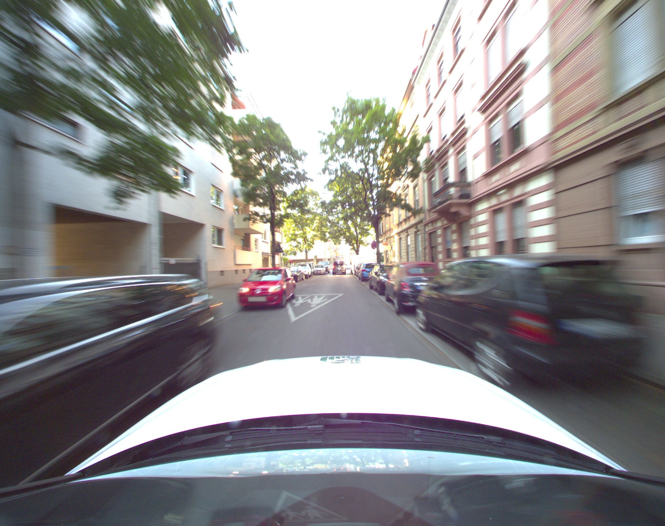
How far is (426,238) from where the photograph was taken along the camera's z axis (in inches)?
729

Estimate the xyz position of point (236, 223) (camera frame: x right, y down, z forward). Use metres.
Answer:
(-8.05, -3.02, 19.82)

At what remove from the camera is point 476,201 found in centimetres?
1154

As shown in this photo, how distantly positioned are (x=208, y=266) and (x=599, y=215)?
57.9 ft

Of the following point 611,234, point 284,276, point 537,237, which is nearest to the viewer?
point 611,234

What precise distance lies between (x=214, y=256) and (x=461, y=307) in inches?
649

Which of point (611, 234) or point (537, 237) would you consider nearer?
point (611, 234)

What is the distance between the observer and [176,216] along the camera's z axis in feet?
42.4

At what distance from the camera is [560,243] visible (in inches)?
291

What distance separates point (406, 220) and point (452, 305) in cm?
2109

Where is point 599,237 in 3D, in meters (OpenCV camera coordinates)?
(6.64, -0.60, 6.30)

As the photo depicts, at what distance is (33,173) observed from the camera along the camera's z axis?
4.02 meters

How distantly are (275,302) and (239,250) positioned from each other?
15318 mm

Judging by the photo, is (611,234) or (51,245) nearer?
(611,234)

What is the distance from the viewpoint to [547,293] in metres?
2.94

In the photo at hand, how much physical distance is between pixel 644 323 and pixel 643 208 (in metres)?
4.94

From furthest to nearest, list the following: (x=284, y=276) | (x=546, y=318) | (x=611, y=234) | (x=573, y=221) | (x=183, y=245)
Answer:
(x=183, y=245), (x=284, y=276), (x=573, y=221), (x=611, y=234), (x=546, y=318)

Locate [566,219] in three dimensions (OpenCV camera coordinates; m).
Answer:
(6.64, -1.20, 7.21)

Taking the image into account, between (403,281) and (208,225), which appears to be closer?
(403,281)

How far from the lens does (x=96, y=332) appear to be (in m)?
2.02

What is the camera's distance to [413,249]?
71.4 ft

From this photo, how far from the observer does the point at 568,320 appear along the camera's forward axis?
2.60 metres

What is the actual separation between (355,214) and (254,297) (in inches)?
500
